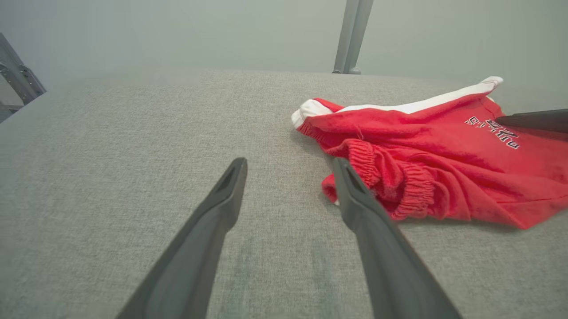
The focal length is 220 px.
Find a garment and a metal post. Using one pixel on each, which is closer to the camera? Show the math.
Garment: at (422, 146), depth ≈ 17.9 cm
Metal post: at (352, 36), depth ≈ 54.8 cm
Compare the depths: 17.9 < 54.8
Closer to the camera: garment
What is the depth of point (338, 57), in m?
0.594
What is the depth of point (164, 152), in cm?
20.3
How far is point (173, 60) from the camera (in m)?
0.577
